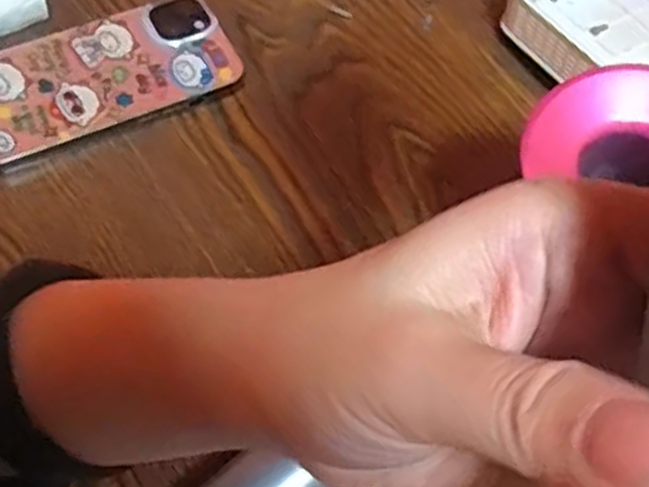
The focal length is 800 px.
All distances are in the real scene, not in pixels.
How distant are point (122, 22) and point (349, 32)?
0.404 ft

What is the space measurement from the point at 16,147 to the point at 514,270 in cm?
30.6

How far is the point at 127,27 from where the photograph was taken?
42.6 centimetres

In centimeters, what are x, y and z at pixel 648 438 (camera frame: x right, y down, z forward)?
(3.9, 2.4, 10.1)

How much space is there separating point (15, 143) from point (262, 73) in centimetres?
13.2

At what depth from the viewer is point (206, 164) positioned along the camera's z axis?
41.5 centimetres

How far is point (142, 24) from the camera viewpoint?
42.8 cm

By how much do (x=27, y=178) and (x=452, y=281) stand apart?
0.302 m

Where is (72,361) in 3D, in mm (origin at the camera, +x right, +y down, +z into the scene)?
(-67, 31, 202)

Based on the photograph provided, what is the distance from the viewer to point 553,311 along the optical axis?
5.57 inches

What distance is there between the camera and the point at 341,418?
0.467 ft

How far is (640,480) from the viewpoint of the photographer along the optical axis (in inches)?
4.00

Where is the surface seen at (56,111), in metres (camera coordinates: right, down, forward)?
(-0.135, -0.065, 0.393)

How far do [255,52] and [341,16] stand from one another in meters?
0.058

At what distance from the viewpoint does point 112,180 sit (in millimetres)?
398

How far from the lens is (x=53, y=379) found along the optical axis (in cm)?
20.3

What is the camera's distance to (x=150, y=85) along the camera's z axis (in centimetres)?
41.0
